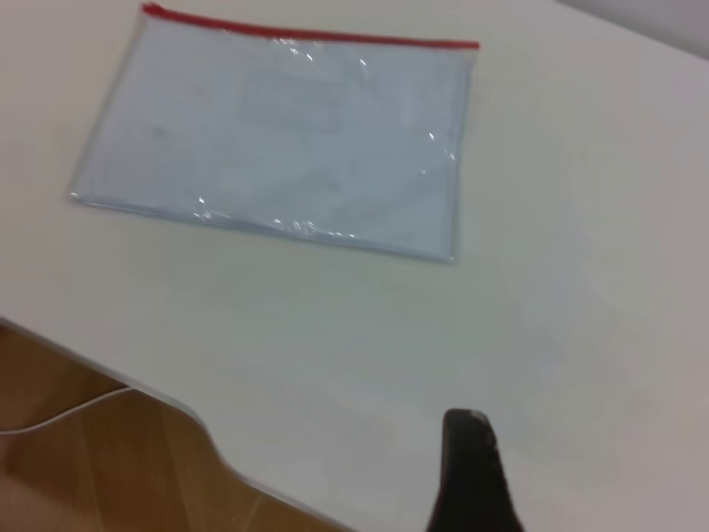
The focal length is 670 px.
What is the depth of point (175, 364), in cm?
47.8
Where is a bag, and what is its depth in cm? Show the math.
Position in the image: (277, 133)
Opposite edges: (103, 110), (460, 152)
Size in the image = √((460 − 103)² + (152 − 110)²) = 359 px
Physical size ≈ 31.4 cm
Depth = focal length × physical size ÷ size in the image = 670 × 31.4 ÷ 359 = 58.6 cm
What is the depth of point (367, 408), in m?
0.475
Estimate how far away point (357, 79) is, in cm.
63.4
